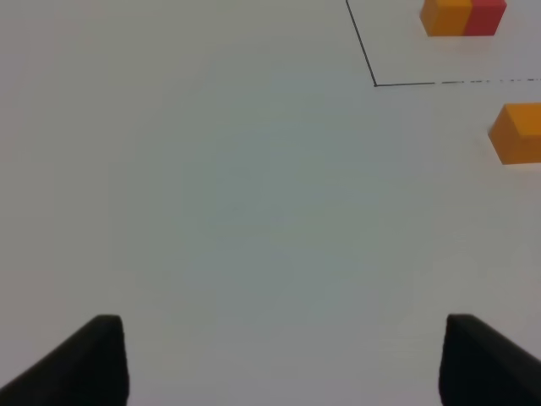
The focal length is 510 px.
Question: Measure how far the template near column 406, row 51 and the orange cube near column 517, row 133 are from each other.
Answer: 6.6 in

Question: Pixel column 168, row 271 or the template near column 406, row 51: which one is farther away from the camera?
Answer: The template near column 406, row 51

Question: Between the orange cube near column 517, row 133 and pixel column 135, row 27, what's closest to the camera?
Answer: The orange cube near column 517, row 133

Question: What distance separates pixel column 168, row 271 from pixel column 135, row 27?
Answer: 12.3 in

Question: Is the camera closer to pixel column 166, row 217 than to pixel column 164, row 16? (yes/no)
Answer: Yes

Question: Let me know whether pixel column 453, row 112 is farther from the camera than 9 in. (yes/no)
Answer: Yes

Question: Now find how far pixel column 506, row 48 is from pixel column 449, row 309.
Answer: 13.1 in

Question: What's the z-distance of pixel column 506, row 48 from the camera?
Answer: 22.0 in

